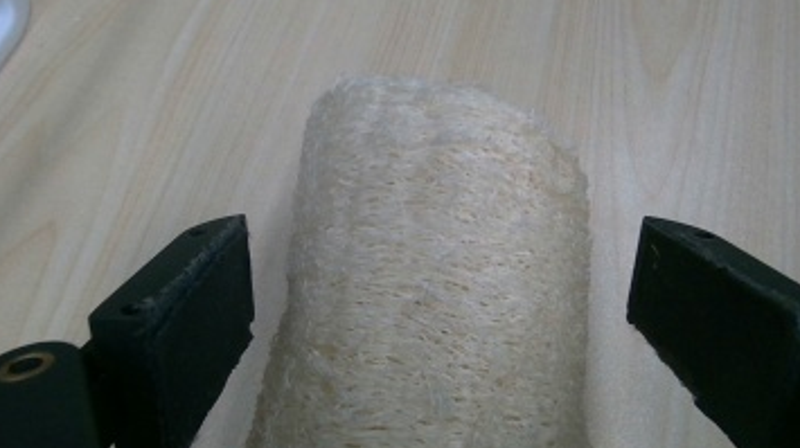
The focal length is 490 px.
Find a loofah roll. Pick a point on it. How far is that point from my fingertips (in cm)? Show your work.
Where the fingertips would meet: at (443, 239), depth ≈ 11.2 cm
Loofah roll: at (424, 386), depth ≈ 6.7 cm
Forward = object depth − fingertip depth = 6.7 − 11.2 = -4.5 cm
Right of the fingertips ≈ -0.7 cm
Down from the fingertips ≈ 1.8 cm
Total distance = √(forward² + right² + down²) = √((-4.5)² + (-0.7)² + 1.8²) = 4.9 cm
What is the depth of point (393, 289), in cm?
7.3
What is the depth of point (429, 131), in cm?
8.3
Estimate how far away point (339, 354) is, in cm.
7.0
